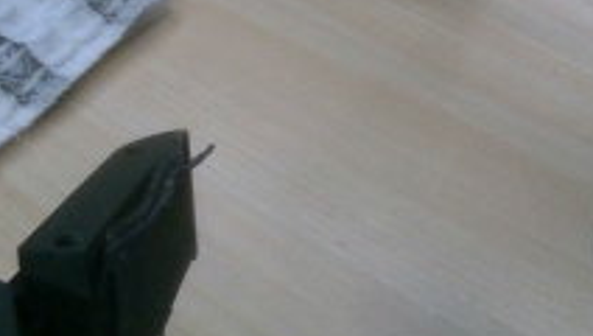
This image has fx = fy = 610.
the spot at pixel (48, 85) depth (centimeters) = 18
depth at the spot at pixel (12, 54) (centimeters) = 19
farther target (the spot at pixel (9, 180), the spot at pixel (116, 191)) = spot at pixel (9, 180)
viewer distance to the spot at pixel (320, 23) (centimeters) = 18
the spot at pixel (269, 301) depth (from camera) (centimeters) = 14
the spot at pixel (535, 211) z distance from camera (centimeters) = 14
